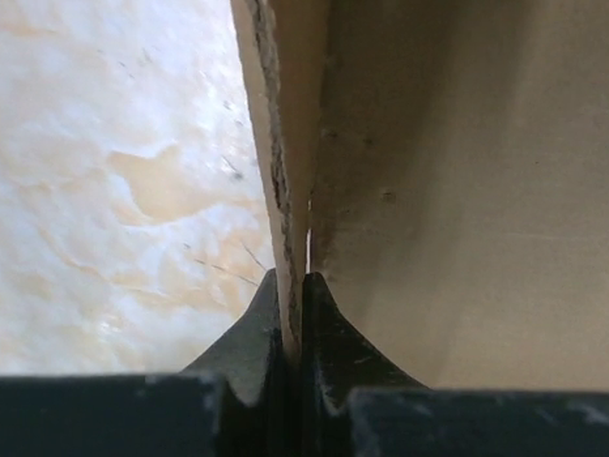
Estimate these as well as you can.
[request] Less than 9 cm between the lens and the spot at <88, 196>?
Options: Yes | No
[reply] No
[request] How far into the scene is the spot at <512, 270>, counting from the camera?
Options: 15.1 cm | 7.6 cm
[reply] 15.1 cm
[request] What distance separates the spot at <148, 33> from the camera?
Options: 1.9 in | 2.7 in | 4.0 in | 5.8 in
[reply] 5.8 in
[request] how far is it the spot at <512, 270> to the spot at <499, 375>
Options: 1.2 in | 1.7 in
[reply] 1.7 in
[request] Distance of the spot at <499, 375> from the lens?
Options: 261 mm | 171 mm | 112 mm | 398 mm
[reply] 171 mm
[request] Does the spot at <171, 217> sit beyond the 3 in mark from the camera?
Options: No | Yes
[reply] Yes
